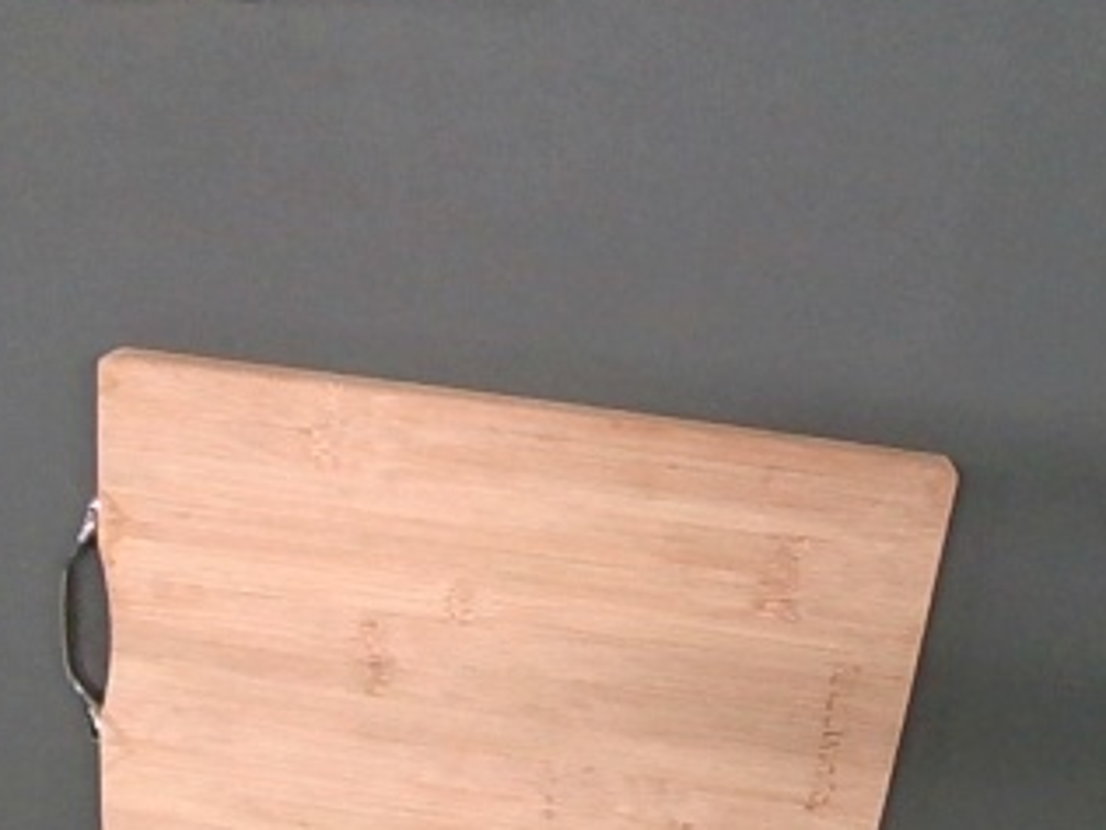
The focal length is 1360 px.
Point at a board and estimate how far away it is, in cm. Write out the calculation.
Pixel: (547, 674)
Edges: (111, 614), (901, 723)
Apparent size = sqrt((901 - 111)^2 + (723 - 614)^2) = 797 px
Actual size ≈ 32.6 cm
Distance from the camera = focal length * actual size / apparent size = 1360 * 32.6 / 797 = 55.6 cm
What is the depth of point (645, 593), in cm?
53.2
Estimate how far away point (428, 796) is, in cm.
57.5
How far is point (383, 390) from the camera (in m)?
0.520
